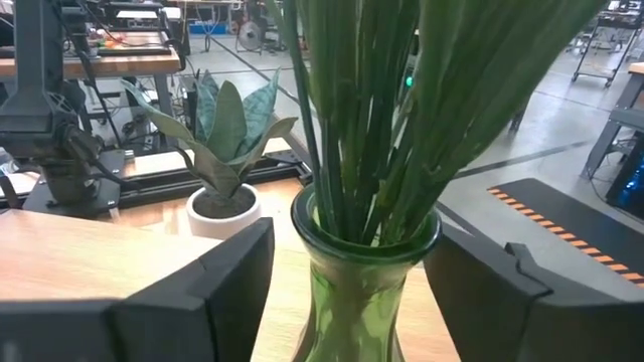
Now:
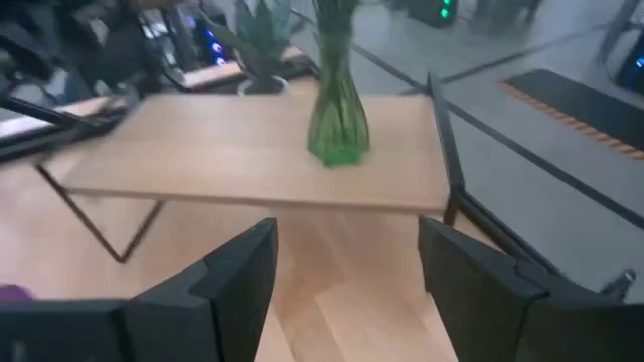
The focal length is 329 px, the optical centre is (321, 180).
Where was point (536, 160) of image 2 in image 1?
hidden
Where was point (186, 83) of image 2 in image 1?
[129, 173]
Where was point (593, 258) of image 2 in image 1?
out of view
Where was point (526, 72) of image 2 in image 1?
[518, 180]
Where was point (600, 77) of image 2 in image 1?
[589, 193]
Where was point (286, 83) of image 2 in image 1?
[258, 193]
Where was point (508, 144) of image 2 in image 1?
hidden
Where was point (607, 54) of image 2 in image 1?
[592, 171]
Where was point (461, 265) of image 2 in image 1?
on the gripper
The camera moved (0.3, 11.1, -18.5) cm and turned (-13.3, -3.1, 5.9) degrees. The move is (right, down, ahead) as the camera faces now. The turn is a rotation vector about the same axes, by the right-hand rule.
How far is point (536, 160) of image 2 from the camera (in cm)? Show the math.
Same point in image 1: hidden, so can't triangulate
Depth ~ 176.6 cm
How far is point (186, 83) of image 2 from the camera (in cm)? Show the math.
Same point in image 1: (129, 173)
Lens distortion: small
Corrected for the turn = (129, 173) rotated by (13.3, 3.1, -5.9) degrees = (144, 115)
Shift in x = 144 - 186 = -42 px
Pixels from centre = 144 - 321 = -177 px
Depth = (focal length * move right - pixels from centre * move ahead) / shift = (329 * 0.3 - (-177) * (-18.5)) / (-42) = (98.7 - 3274.5) / (-42) = -3175.8 / (-42) = 75.6 cm
